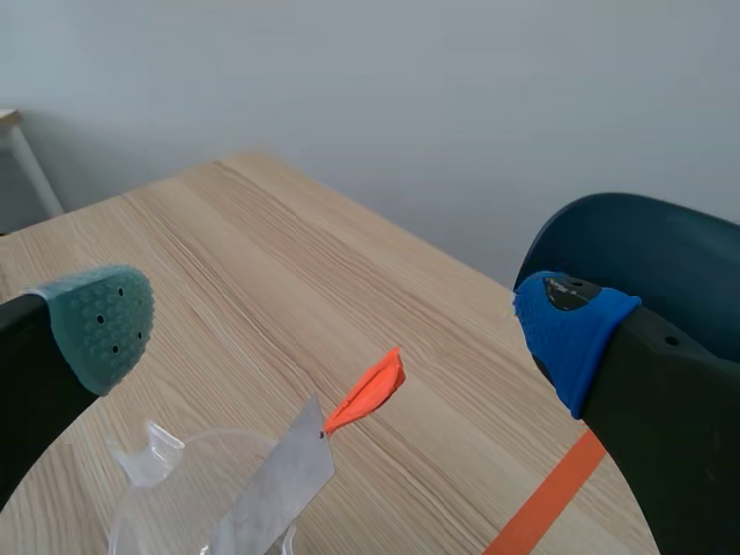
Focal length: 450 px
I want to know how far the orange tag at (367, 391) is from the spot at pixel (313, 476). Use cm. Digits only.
5.2
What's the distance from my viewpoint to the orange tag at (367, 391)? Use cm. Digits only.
19.4
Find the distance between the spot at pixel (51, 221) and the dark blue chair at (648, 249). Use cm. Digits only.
74.0
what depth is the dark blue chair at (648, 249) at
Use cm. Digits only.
44.5
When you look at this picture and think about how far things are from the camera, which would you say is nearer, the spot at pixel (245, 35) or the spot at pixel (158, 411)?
spot at pixel (158, 411)
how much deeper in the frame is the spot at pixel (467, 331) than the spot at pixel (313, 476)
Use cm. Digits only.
22.0
